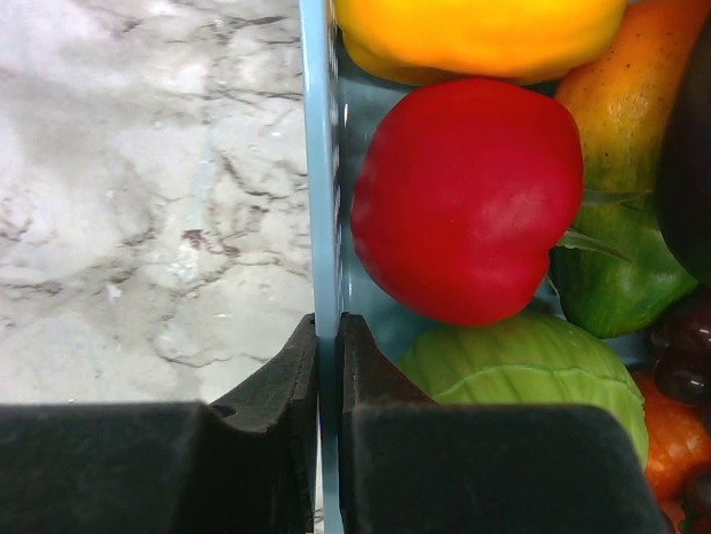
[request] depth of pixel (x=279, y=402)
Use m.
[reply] 0.079 m
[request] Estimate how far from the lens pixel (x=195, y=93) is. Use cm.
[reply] 18.0 cm
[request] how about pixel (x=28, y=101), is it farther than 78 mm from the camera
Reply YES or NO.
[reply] YES
